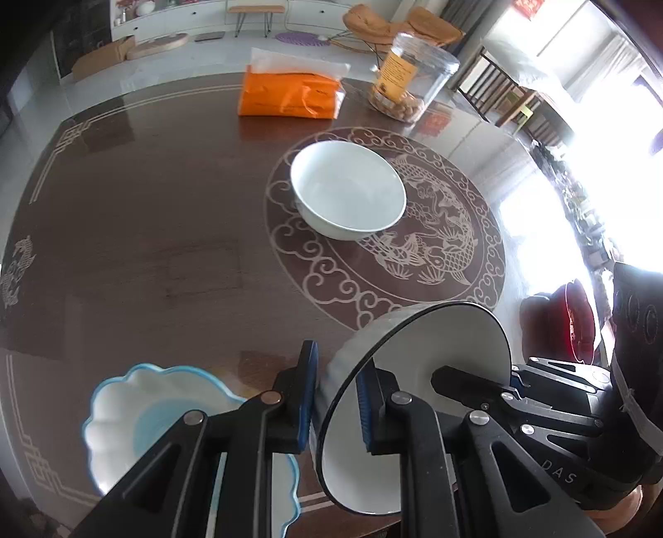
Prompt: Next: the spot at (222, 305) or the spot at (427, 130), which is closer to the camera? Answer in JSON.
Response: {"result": "spot at (222, 305)"}

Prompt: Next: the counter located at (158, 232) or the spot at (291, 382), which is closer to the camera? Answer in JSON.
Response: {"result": "spot at (291, 382)"}

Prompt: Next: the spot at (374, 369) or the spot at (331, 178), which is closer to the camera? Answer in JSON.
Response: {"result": "spot at (374, 369)"}

